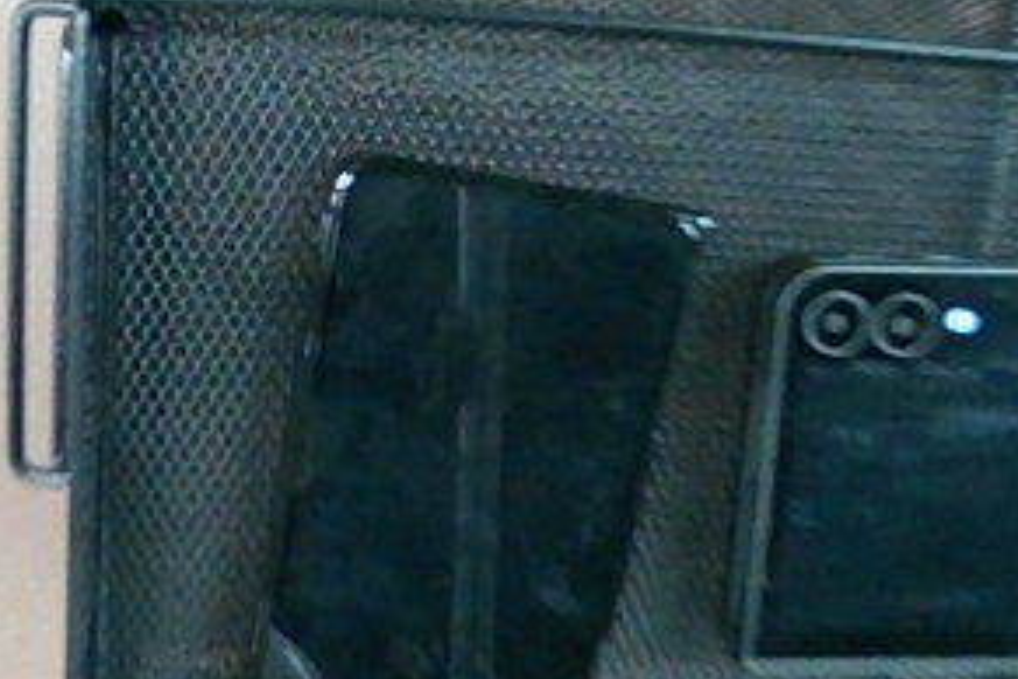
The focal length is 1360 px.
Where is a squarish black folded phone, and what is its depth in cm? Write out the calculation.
Pixel: (928, 470)
Endpoints: (920, 669), (951, 264)
Size in pixels = √((951 - 920)² + (669 - 264)²) = 406 px
Actual size ≈ 8.1 cm
Distance from the camera = focal length · actual size / size in pixels = 1360 · 8.1 / 406 = 27.1 cm
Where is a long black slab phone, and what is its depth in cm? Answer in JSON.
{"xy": [456, 551], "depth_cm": 26.2}
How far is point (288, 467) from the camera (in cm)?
26.1
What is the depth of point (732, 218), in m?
0.258
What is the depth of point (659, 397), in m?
0.254
